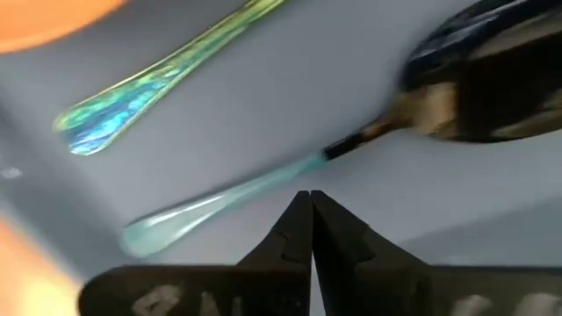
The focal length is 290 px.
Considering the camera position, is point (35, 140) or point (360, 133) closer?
point (360, 133)

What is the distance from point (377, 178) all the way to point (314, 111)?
0.118 feet

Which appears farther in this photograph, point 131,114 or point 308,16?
point 131,114

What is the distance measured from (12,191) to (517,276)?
0.208 meters

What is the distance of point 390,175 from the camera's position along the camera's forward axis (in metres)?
0.109

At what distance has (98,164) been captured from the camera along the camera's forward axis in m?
0.133

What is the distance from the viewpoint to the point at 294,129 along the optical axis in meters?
0.108

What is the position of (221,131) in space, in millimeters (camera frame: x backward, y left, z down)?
(-114, 23, -11)

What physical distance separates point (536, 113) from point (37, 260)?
257 mm

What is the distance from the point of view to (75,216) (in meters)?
0.150

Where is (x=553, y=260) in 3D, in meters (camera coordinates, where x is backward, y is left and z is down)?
(-0.111, -0.107, 0.040)

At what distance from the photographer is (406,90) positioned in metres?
0.096

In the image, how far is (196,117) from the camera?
0.114 m

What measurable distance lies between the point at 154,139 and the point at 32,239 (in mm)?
114

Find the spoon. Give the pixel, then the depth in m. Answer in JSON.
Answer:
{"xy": [351, 145], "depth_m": 0.107}

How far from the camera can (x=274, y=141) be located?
0.112 meters

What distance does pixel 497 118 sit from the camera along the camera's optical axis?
0.310 ft

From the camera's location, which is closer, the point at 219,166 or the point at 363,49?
the point at 363,49
